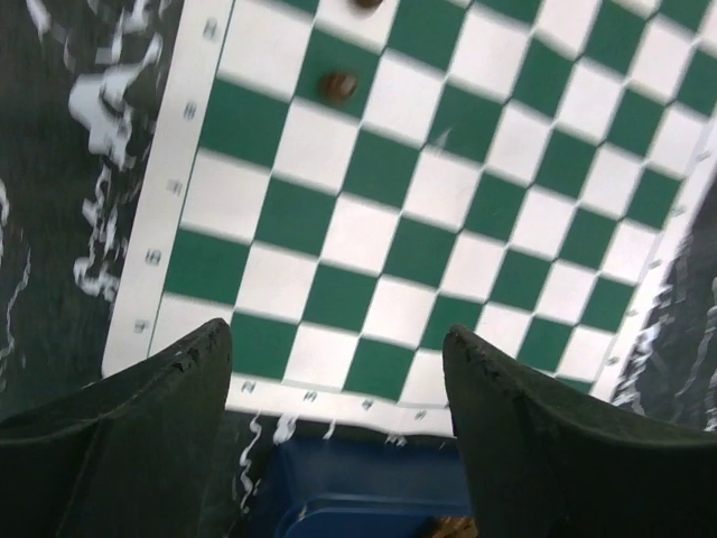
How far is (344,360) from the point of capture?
28.3 cm

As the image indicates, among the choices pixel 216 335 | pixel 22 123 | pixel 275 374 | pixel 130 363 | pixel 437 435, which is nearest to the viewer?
pixel 216 335

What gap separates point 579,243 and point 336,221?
16.0 centimetres

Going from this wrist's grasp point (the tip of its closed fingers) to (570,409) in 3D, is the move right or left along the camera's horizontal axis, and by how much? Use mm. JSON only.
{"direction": "right", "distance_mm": 42}

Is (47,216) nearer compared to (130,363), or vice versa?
(47,216)

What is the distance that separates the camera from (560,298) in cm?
31.7

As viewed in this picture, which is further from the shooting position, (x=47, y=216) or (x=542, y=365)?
(x=542, y=365)

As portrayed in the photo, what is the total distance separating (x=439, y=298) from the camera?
11.42 inches

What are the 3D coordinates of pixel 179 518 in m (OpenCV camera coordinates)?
(-0.038, 0.053, 0.101)

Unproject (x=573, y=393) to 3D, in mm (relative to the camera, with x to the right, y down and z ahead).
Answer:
(40, 23, 91)

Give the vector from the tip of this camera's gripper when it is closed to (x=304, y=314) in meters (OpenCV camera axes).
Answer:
(-0.023, 0.006, 0.119)

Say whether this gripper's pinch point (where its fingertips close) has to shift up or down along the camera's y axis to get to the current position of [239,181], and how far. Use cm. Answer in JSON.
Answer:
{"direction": "up", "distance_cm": 6.3}

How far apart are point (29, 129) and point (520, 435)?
0.230 meters

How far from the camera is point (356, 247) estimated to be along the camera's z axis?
0.266 meters

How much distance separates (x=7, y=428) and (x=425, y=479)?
0.255m

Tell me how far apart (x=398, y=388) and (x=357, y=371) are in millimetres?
30

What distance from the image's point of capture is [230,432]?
27.6cm

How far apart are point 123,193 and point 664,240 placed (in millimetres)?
334

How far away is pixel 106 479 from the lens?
7.0 centimetres

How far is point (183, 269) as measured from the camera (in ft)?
0.795

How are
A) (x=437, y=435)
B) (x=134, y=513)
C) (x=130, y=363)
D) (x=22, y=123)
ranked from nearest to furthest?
(x=134, y=513)
(x=22, y=123)
(x=130, y=363)
(x=437, y=435)

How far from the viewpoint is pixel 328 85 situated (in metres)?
0.230

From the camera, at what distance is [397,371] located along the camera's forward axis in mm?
295

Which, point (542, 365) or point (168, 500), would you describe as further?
point (542, 365)

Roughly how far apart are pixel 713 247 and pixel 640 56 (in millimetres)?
151

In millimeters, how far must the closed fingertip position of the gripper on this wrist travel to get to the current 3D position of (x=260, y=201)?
117

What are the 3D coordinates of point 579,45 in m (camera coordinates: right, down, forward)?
(0.123, -0.124, 0.271)
